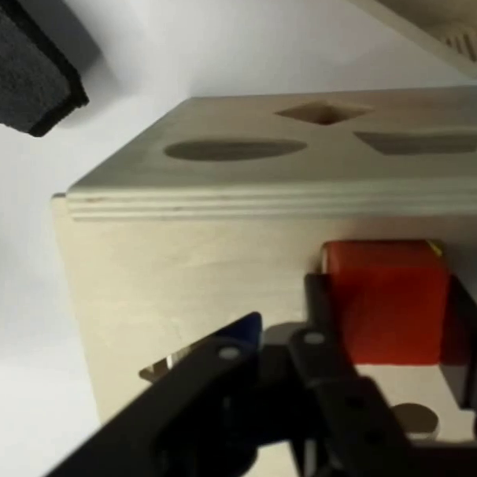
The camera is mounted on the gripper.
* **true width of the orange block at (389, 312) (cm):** 3
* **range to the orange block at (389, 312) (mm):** 156
